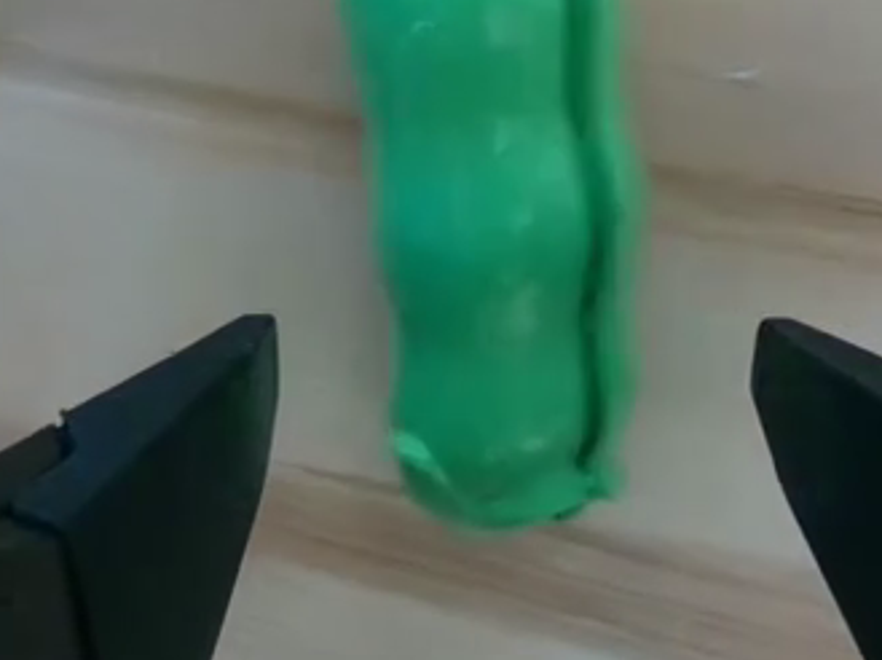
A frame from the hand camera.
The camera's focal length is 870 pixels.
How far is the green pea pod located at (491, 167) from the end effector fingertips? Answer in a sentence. I'd put it at 0.025 m.
